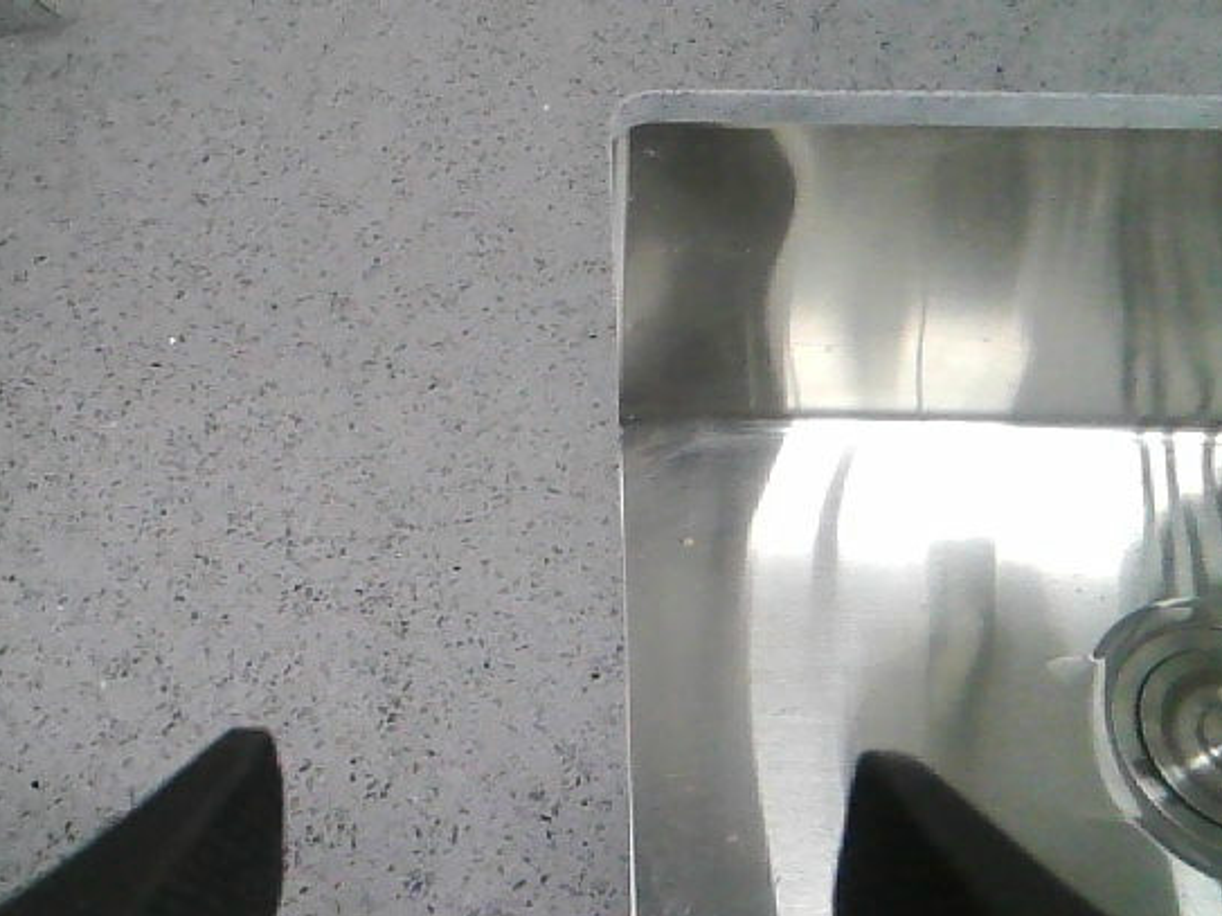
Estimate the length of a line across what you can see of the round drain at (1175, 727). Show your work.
Actual size ≈ 11.9 cm
Edges: (1175, 602), (1175, 851)
Apparent size = 851 - 602 = 249 px
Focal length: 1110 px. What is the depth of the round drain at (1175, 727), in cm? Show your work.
Distance = focal length · actual size / apparent size = 1110 · 11.9 / 249 = 53.0 cm
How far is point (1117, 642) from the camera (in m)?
0.52
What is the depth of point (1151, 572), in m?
0.54
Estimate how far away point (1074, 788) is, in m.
0.49
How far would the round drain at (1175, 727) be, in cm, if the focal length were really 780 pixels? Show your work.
Distance = focal length · actual size / apparent size = 780 · 11.9 / 249 = 37.3 cm
